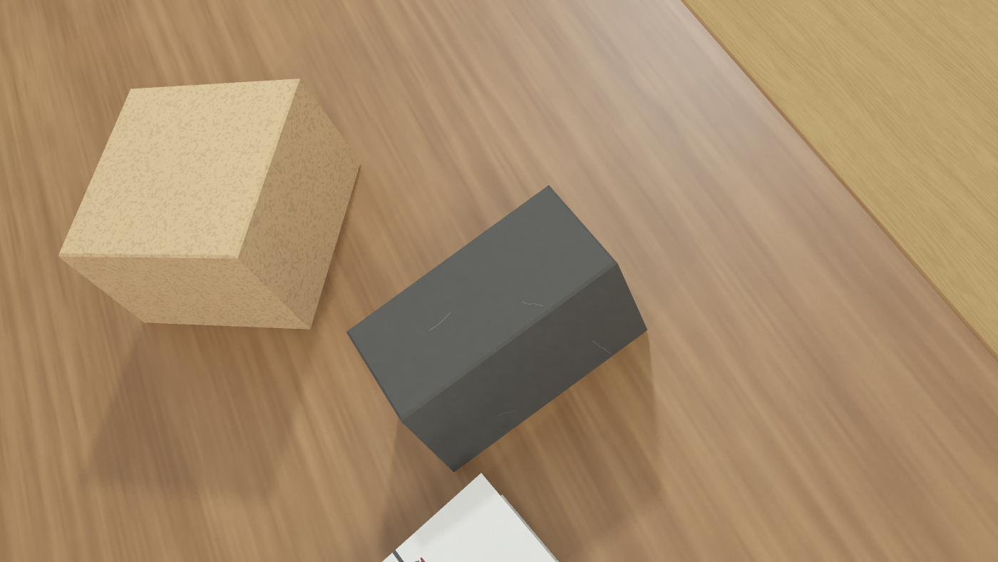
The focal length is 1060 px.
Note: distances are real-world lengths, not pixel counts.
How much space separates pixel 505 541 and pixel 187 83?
26.9cm

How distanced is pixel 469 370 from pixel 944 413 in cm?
13.1

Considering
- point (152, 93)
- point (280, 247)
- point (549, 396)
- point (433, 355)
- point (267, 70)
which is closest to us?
point (433, 355)

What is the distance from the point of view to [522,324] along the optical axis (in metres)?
0.295

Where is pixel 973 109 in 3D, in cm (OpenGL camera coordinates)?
(50.6, 18.3, -112.9)

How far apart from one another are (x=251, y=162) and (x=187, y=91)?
49mm

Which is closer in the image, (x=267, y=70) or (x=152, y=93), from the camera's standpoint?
(x=152, y=93)

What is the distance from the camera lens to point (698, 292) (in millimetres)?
332

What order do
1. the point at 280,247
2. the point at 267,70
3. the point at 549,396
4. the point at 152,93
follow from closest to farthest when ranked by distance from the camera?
the point at 549,396 → the point at 280,247 → the point at 152,93 → the point at 267,70

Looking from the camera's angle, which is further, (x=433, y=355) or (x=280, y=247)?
(x=280, y=247)

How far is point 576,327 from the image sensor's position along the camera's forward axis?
0.307 metres

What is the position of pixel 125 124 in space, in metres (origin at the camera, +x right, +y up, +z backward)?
(-0.134, 0.056, -0.380)

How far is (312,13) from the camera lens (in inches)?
17.99

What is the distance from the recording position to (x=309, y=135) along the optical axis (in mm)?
369

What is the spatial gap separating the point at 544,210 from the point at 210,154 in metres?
0.122

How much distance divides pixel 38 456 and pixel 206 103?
0.142 metres

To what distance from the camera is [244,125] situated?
360 mm

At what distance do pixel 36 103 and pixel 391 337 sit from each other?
27.5cm

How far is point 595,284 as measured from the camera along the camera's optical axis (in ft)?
0.976

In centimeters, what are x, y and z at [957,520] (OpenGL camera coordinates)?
(11.9, -6.2, -27.5)

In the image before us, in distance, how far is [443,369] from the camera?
296 mm

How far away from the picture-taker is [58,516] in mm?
368

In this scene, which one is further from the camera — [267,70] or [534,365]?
[267,70]
